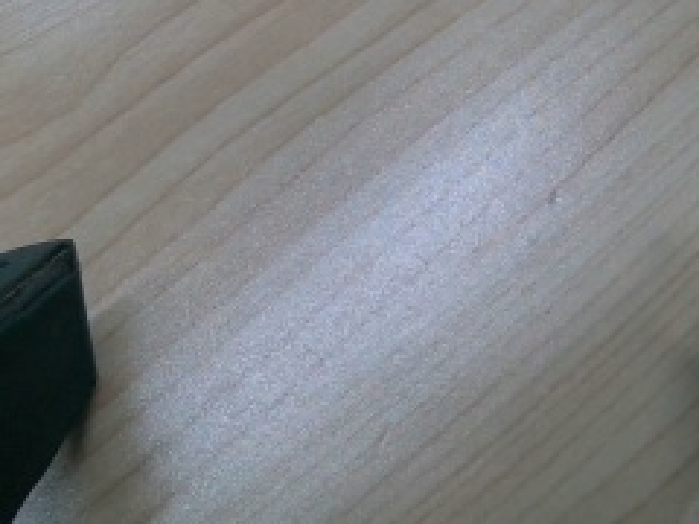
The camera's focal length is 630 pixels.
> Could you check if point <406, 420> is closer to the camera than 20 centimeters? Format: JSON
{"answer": true}
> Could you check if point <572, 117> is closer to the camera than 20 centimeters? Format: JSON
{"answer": true}
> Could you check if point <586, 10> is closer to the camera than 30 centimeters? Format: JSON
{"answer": true}
